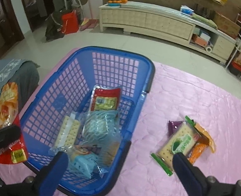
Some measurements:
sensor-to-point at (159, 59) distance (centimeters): 118.2
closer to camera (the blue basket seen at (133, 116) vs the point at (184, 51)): blue basket seen at (133, 116)
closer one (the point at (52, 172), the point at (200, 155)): point at (52, 172)
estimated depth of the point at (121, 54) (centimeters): 25.7
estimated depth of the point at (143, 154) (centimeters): 25.2
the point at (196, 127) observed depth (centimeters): 26.3
